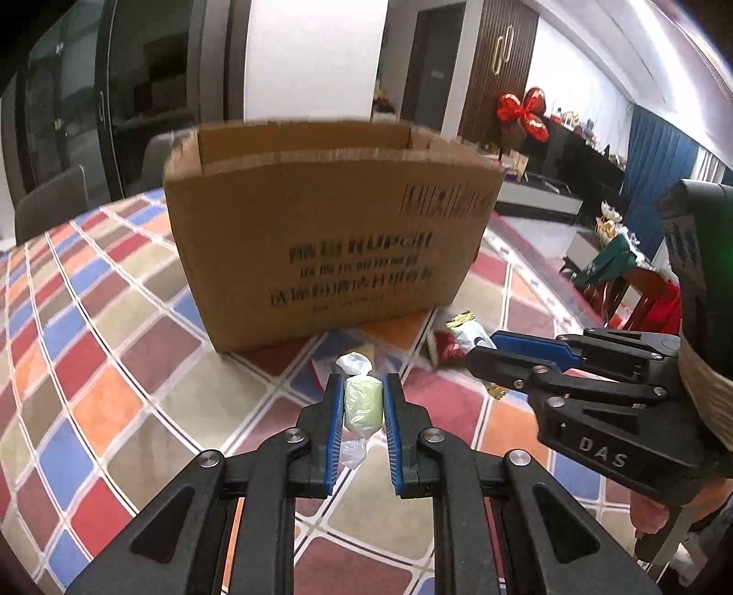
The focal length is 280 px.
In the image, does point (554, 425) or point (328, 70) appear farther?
point (328, 70)

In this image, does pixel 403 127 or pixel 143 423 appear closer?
pixel 143 423

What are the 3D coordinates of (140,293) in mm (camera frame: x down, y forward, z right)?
(-20, 242, -249)

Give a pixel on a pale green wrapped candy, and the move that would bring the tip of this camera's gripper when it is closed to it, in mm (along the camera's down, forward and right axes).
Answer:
(363, 405), offset (4, -20, 1)

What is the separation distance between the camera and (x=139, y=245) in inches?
11.95

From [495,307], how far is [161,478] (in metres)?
0.350

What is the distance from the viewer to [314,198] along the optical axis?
0.142 meters

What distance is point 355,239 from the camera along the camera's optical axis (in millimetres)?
174

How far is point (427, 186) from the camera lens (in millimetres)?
162

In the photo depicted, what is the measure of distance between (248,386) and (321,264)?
4.16 inches

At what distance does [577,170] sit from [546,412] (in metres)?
3.886

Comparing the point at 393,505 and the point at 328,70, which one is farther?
the point at 328,70

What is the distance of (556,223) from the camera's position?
8.574ft

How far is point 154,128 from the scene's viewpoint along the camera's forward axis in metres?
1.921

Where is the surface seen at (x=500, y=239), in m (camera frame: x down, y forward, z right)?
(-0.116, 0.408, 0.222)

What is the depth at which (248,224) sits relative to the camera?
138 millimetres

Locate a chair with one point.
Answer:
(50, 201)

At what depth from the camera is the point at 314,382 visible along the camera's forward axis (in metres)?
0.205

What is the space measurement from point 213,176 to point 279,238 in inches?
2.10
